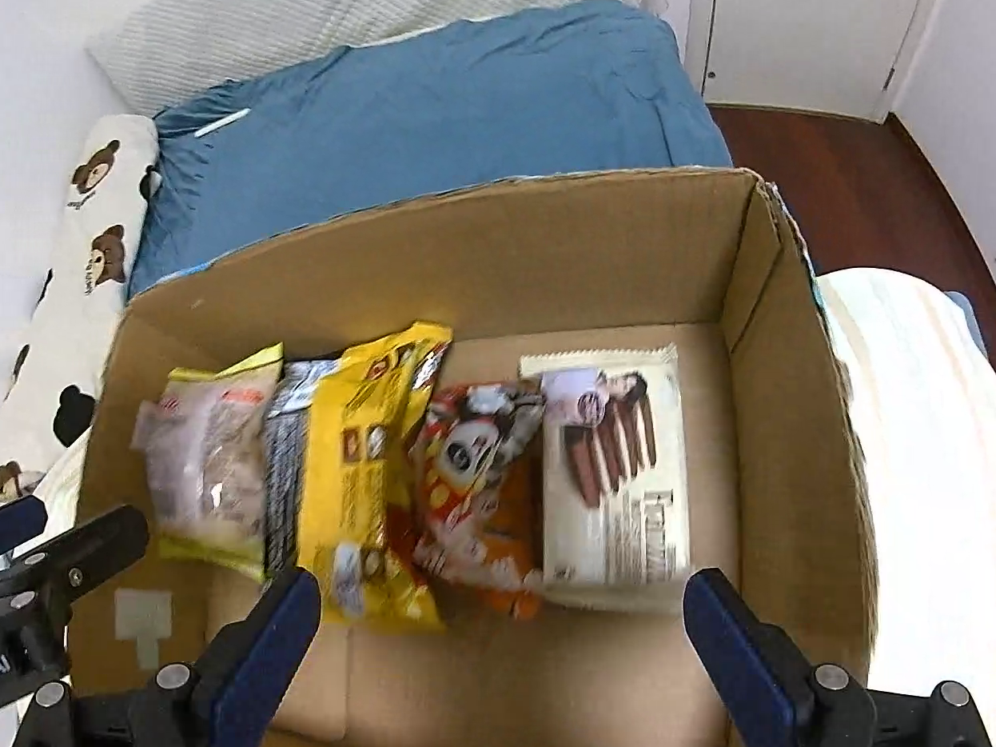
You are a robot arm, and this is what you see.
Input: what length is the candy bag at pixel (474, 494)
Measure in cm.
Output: 9.5 cm
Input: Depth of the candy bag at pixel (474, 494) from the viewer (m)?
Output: 0.225 m
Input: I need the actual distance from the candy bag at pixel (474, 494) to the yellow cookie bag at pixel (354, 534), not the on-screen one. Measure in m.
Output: 0.059 m
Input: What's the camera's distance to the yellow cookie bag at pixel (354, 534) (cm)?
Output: 22.0 cm
